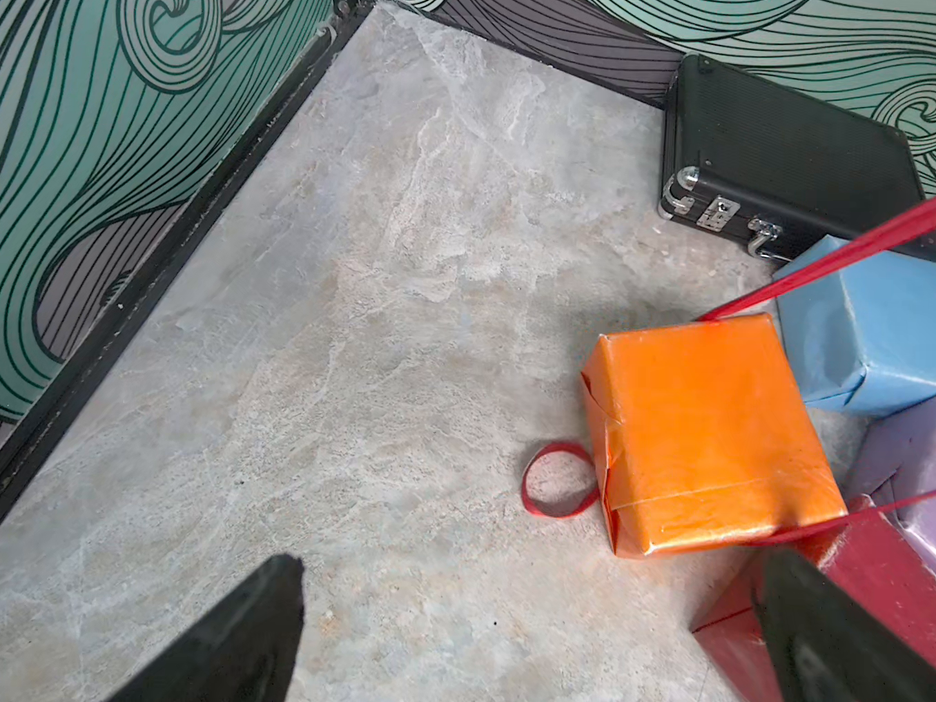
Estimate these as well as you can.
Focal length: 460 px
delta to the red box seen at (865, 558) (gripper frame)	right: 0.213 m / down: 0.181 m / forward: 0.133 m
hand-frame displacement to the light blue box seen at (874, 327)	right: 0.285 m / down: 0.102 m / forward: 0.273 m
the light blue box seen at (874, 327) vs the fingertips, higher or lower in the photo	higher
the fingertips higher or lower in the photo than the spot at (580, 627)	higher
